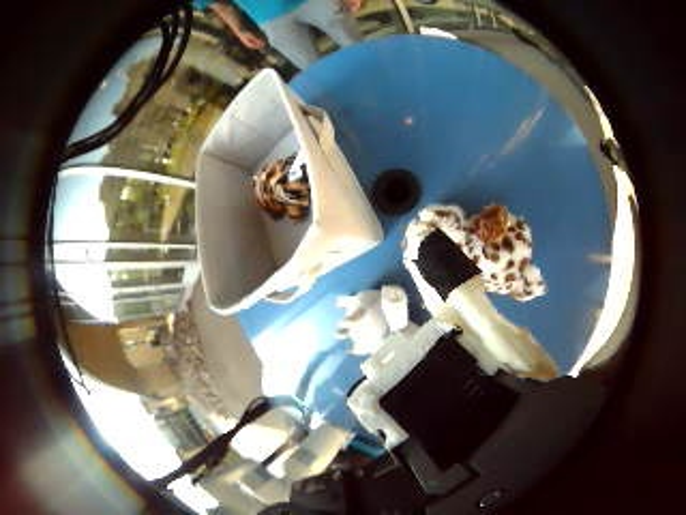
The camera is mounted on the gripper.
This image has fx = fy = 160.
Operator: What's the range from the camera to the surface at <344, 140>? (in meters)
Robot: Close to 0.267 m.
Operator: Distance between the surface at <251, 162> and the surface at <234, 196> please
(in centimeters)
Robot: 11.4 cm
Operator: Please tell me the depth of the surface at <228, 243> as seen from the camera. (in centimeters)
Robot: Approximately 24.6 cm.
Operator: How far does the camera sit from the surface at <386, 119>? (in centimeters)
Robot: Roughly 22.8 cm from the viewpoint.
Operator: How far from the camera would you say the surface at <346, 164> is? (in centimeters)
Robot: Estimated at 24.4 cm.
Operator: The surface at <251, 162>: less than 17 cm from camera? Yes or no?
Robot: no
